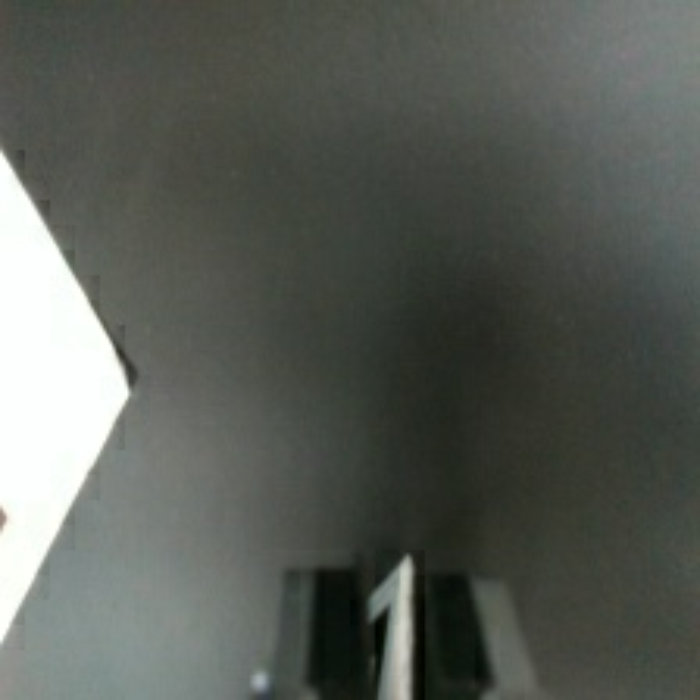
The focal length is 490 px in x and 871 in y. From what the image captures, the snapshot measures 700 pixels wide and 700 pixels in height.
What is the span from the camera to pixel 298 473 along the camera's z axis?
0.352ft

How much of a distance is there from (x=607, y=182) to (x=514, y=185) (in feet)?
0.048

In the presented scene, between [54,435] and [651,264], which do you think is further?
[54,435]

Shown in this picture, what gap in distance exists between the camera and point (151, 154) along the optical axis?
9.8cm

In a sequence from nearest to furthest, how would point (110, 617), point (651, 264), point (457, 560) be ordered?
point (651, 264) → point (457, 560) → point (110, 617)

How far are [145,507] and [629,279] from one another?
0.107 m

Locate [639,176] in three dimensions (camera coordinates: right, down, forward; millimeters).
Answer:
(46, -15, 80)

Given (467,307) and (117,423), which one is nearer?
(467,307)

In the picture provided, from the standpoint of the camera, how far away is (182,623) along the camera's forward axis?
0.410ft

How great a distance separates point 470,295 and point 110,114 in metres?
0.073

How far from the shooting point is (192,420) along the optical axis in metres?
0.110

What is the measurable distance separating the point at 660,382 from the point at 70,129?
0.380 feet

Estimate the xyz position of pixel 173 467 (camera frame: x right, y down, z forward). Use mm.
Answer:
(-42, 16, 114)

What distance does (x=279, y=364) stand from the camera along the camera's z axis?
10.2 cm

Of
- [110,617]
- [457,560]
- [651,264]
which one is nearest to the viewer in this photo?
[651,264]

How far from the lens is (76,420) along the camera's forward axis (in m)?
0.117

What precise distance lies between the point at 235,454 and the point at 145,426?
2.2 cm

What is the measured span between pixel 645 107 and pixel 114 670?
0.143 metres

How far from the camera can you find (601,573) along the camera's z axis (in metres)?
0.097

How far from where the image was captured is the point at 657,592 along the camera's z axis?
0.096 m

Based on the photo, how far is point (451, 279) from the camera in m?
0.091

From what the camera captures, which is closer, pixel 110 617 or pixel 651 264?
pixel 651 264

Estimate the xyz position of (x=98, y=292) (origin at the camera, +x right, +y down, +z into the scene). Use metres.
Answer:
(-0.056, -0.006, 0.108)
